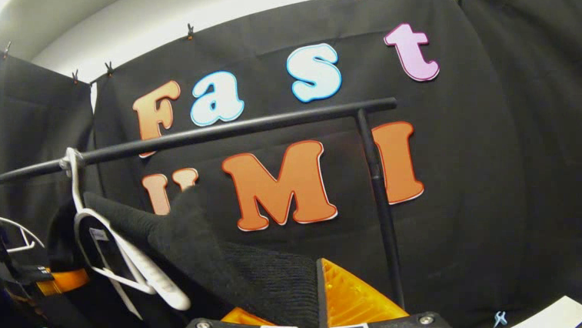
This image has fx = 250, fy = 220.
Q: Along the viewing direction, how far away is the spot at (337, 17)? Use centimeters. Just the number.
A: 88
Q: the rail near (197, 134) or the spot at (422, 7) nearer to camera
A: rail near (197, 134)
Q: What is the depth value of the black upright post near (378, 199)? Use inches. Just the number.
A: 14
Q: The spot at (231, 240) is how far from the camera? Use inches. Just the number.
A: 37
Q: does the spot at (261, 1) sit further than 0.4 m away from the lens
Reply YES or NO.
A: YES
